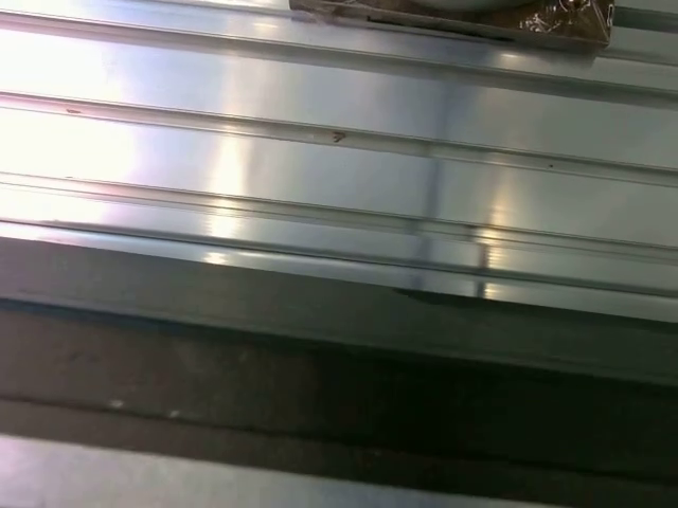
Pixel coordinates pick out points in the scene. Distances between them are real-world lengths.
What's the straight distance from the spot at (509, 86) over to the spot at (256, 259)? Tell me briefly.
Estimated: 15.8 centimeters.
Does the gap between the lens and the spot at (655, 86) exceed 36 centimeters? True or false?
false
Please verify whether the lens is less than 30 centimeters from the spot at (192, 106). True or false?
true
